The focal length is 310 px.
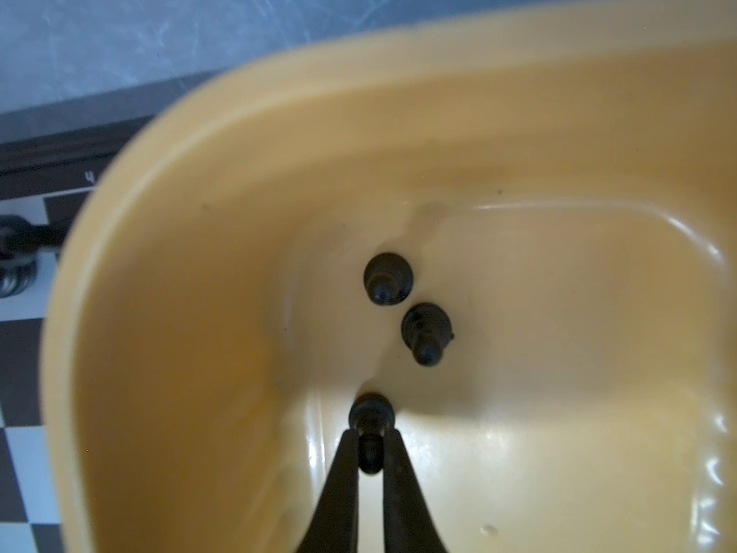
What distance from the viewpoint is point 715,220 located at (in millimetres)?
81

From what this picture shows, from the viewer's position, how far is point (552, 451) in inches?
4.04

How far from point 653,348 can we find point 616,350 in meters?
0.010

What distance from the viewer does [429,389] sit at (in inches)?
4.09

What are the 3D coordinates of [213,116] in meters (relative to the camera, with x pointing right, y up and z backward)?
(-0.019, 0.019, -0.038)

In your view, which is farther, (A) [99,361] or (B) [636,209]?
(B) [636,209]

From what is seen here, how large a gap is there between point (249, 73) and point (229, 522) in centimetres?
10.1

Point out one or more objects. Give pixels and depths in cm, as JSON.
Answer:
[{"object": "yellow tray", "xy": [225, 120], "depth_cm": 3.8}, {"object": "black pawn", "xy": [371, 414], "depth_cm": 10.4}]

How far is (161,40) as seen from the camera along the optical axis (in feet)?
0.339

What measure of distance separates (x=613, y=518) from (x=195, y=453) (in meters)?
0.130

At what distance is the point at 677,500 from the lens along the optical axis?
0.328 ft

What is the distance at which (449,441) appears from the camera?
106mm

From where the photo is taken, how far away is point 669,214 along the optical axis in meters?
0.085

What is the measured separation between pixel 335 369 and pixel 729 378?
117 mm

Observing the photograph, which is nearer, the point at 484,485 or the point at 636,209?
the point at 636,209

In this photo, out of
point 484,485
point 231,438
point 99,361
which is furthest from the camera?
point 484,485

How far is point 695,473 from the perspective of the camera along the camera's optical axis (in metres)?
0.097

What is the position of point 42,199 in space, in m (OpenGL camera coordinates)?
(-0.101, 0.023, -0.096)
